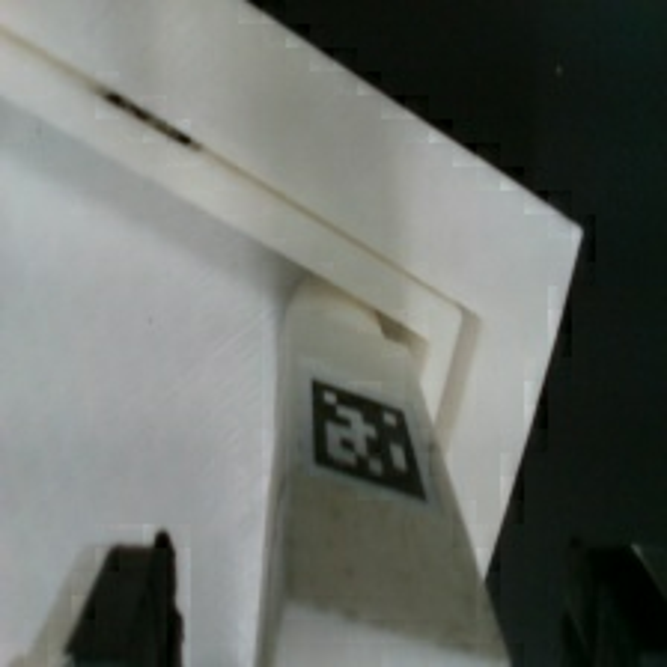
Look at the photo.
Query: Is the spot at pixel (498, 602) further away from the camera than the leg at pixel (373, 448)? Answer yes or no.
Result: yes
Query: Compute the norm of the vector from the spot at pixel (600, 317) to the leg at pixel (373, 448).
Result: 10.6cm
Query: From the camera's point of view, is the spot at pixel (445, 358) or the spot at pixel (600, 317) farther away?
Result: the spot at pixel (600, 317)
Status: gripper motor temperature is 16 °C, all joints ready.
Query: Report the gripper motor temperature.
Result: The gripper motor temperature is 16 °C.
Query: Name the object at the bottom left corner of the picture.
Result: A dark gripper finger
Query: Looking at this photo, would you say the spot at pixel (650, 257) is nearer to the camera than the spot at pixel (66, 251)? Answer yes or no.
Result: no
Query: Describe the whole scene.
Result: A pale, elongated piece with a rounded end and a printed marker sits near the inner corner of a white, raised-edge panel. The area beyond the panel is almost black. Dark gripper fingers show at the lower left and lower right of the view.
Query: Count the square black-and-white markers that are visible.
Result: One
